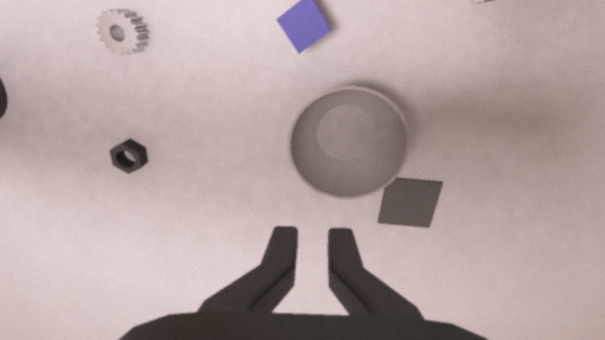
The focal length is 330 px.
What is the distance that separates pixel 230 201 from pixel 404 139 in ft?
0.714

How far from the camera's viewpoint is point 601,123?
0.322m

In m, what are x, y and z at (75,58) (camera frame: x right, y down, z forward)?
(-0.226, -0.112, 0.336)

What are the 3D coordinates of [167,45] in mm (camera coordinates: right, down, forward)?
(-130, -121, 323)

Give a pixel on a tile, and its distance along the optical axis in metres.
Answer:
[409, 202], 0.377 metres

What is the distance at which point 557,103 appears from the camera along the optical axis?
31.7cm

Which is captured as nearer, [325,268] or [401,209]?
[401,209]

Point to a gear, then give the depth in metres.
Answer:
(117,35), 0.313 metres

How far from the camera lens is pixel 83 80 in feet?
1.136

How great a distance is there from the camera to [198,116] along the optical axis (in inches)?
13.95

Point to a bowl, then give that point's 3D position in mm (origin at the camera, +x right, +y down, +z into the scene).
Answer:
(349, 142), at (51, -29, 349)

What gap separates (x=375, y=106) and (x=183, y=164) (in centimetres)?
22.6

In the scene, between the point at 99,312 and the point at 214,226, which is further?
the point at 99,312

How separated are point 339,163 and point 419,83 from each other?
4.53 inches

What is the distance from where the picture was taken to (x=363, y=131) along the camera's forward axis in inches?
13.47

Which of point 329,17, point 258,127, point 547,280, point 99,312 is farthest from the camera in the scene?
point 99,312

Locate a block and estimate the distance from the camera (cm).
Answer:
[304, 23], 27.6 cm

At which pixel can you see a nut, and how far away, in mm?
[124, 160], 378 mm

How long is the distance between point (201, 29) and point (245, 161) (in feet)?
0.461

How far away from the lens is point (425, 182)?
36.3 cm

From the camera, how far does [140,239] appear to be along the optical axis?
17.32 inches

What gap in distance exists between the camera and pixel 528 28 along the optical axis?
0.290m
